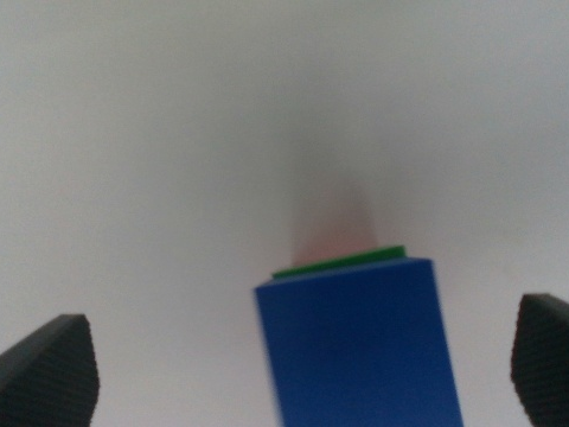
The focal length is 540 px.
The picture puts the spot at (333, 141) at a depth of 30.0 cm.
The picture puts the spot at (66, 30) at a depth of 31.9 cm.
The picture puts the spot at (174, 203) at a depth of 30.7 cm.
